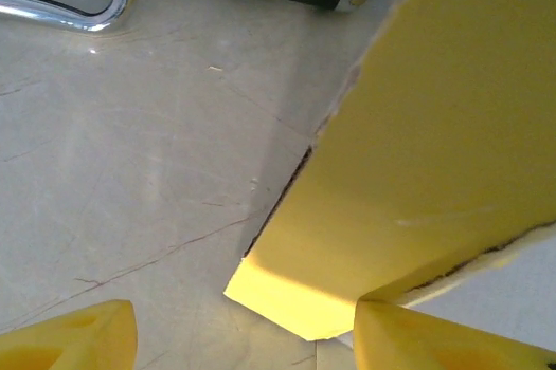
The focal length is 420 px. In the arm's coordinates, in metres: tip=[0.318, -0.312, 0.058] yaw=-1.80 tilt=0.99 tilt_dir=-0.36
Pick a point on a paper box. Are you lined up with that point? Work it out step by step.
Paper box: pixel (440, 124)
Where the gripper would land if lowered vertically: (221, 345)
Error right in the picture ≈ 0.015 m
Error up in the picture ≈ 0.017 m
Picture right, in the arm's axes = (cos(yaw), sin(yaw)) = (cos(-1.80), sin(-1.80)) = (-0.227, -0.974)
Picture up, in the arm's axes = (-sin(yaw), cos(yaw)) = (0.974, -0.227)
Move = error right × picture right + error up × picture up = 0.015 × (-0.227, -0.974) + 0.017 × (0.974, -0.227) = (0.013, -0.018) m
New position = tip + move = (0.318, -0.312) + (0.013, -0.018) = (0.331, -0.330) m
Length of the move = √(0.013² + (-0.018)²) = 0.022 m
Lined up (within 0.02 m)? 0.022 ≥ 0.02, so no
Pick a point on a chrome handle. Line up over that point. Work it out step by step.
Chrome handle: pixel (69, 12)
Where the gripper would land if lowered vertically: (221, 345)
Error right in the picture ≈ -0.065 m
Error up in the picture ≈ 0.118 m
Picture right, in the arm's axes = (cos(yaw), sin(yaw)) = (cos(-1.80), sin(-1.80)) = (-0.227, -0.974)
Picture up, in the arm's axes = (-sin(yaw), cos(yaw)) = (0.974, -0.227)
Move = error right × picture right + error up × picture up = -0.065 × (-0.227, -0.974) + 0.118 × (0.974, -0.227) = (0.130, 0.037) m
New position = tip + move = (0.318, -0.312) + (0.130, 0.037) = (0.448, -0.275) m
Length of the move = √(0.130² + 0.037²) = 0.135 m
Already lined up (within 0.02 m)? 0.135 ≥ 0.02, so no
